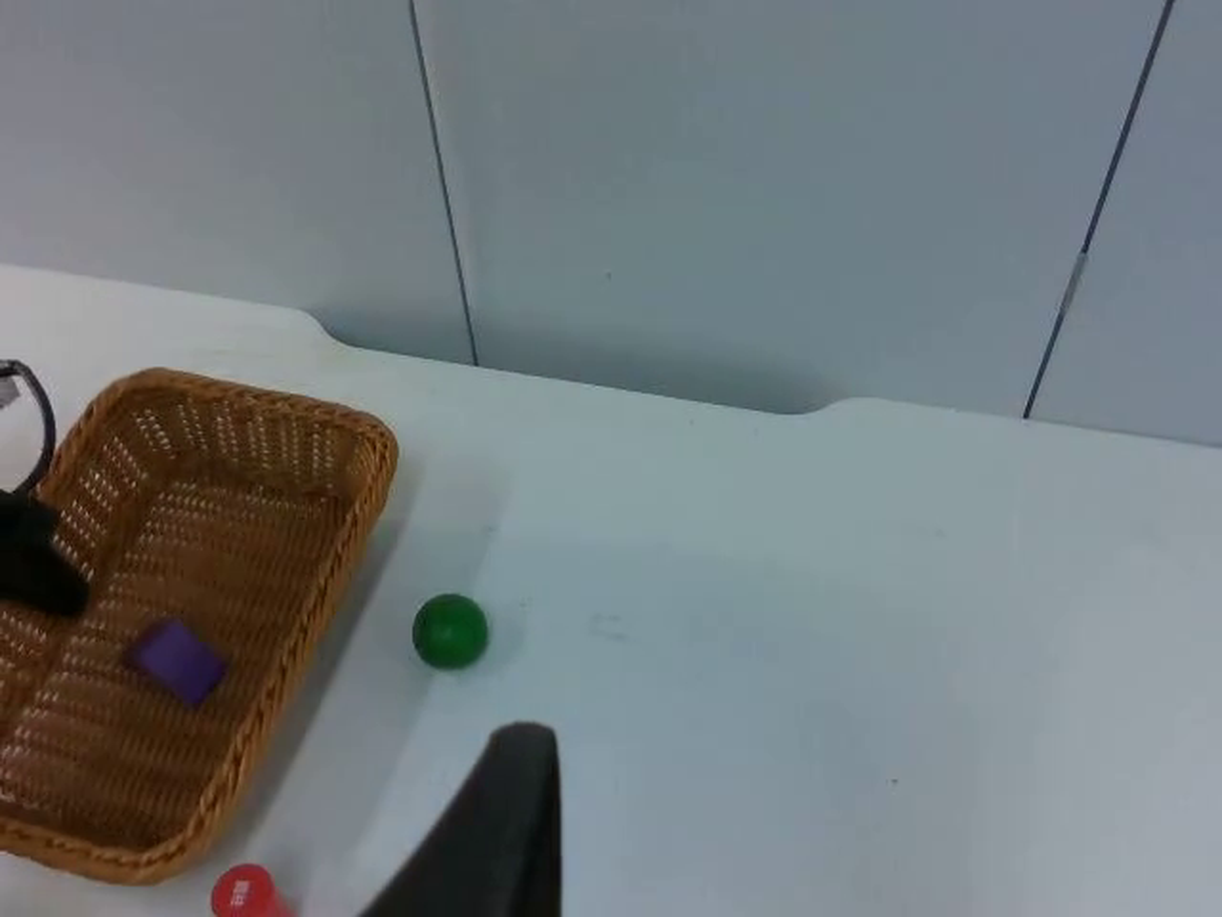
Q1. Camera-to-basket at <289, 575> range in cm?
A1. 73.1 cm.

Q2. In this picture, how far from the camera is the block at <178, 660> in cm?
A2. 65.9 cm.

Q3. So how long's the block at <178, 660> in cm?
A3. 5.0 cm.

